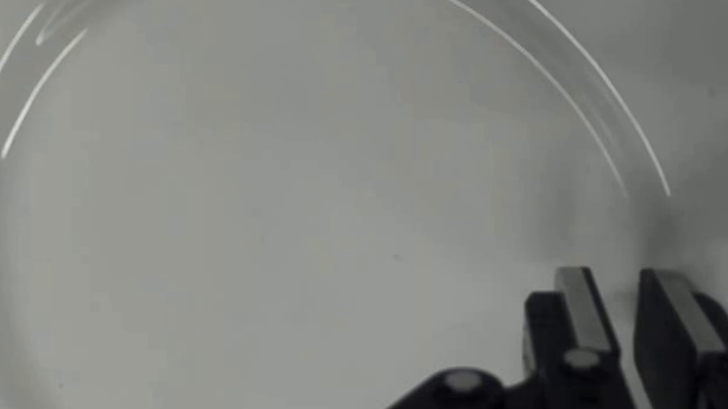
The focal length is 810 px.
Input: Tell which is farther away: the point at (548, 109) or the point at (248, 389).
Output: My answer is the point at (248, 389).
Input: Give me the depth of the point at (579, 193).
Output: About 17.3 cm.
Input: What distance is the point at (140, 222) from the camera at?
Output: About 21.2 cm from the camera.
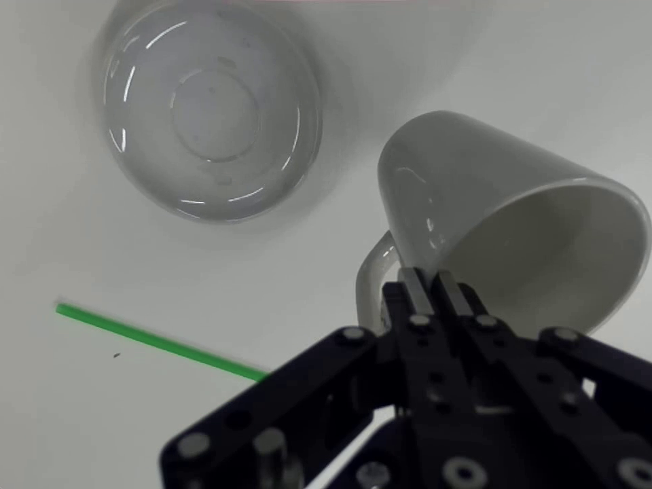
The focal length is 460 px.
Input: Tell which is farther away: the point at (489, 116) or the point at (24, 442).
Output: My answer is the point at (24, 442).
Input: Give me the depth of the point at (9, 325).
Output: About 39.5 cm.
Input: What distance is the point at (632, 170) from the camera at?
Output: About 31.2 cm from the camera.
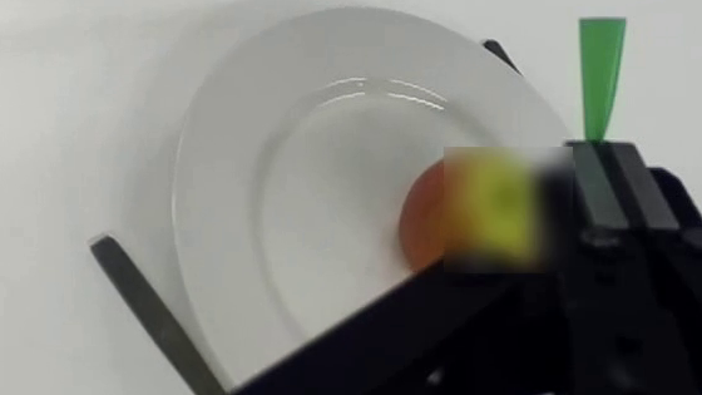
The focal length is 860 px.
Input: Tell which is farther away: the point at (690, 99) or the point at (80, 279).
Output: My answer is the point at (690, 99).
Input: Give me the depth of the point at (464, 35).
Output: About 53.5 cm.
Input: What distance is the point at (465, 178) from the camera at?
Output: About 39.6 cm from the camera.
